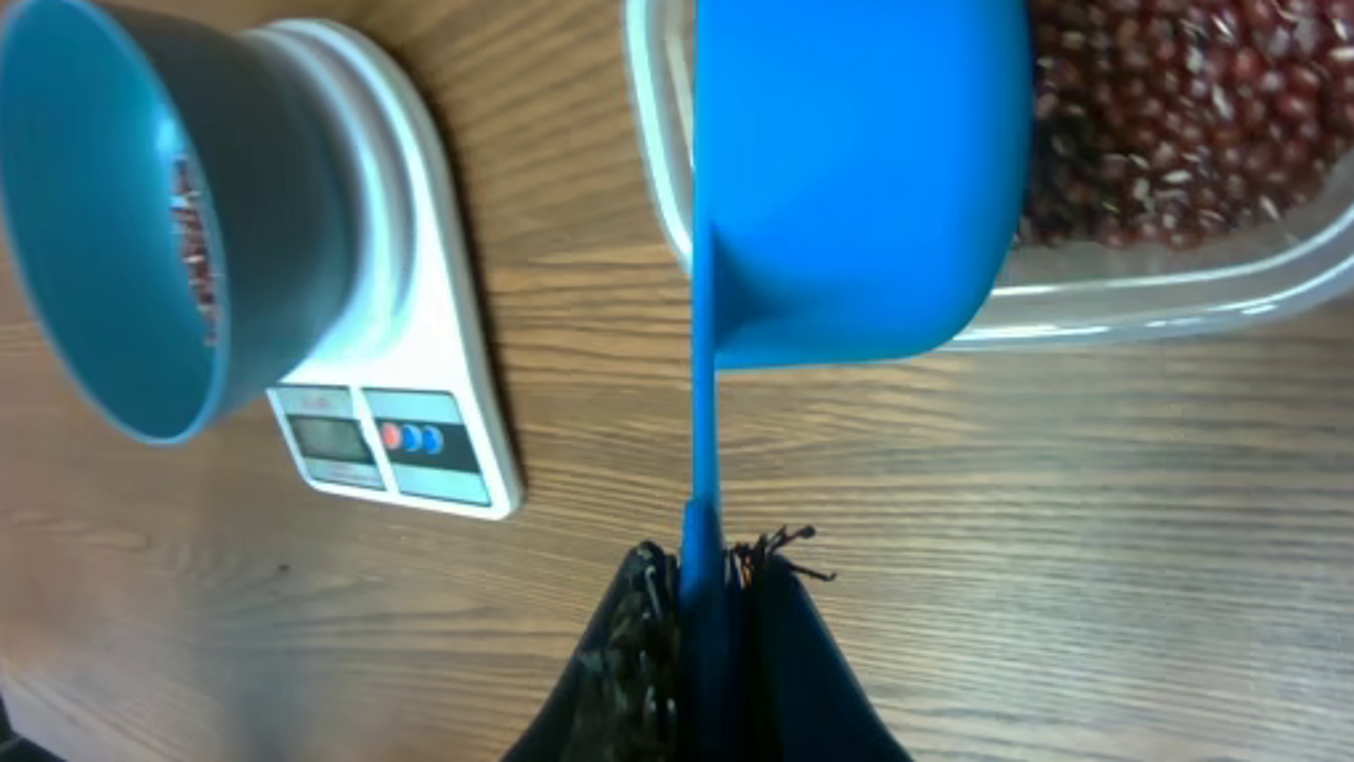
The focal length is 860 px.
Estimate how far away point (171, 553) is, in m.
0.591
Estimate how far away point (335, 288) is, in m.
0.332
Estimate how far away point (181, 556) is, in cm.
58.2
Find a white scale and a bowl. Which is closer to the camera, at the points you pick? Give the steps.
White scale: at (388, 418), depth ~ 38.6 cm
Bowl: at (171, 80), depth ~ 27.1 cm
Depths: 27.1 < 38.6
Answer: bowl
